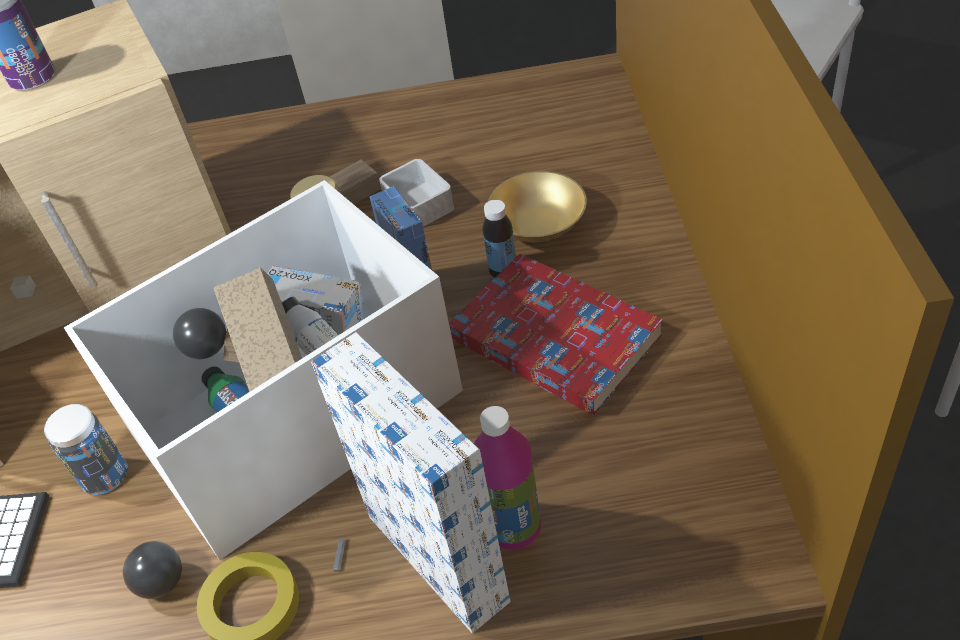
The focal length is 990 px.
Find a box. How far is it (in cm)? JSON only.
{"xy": [416, 478], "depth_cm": 91.8}
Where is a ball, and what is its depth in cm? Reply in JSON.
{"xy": [199, 333], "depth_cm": 124.7}
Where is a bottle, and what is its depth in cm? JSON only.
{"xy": [509, 479], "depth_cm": 106.7}
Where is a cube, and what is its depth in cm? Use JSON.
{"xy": [23, 286], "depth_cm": 153.5}
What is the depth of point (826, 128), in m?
0.862
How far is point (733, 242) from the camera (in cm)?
123.3
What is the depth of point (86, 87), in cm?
135.2
